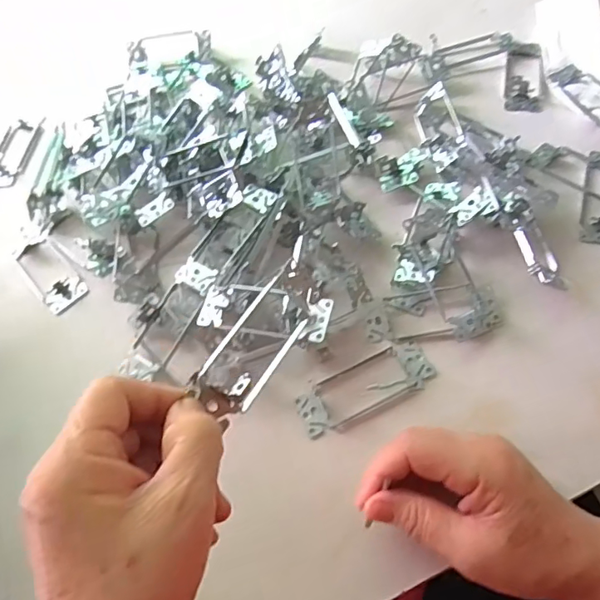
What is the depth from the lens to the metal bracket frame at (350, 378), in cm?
38.6
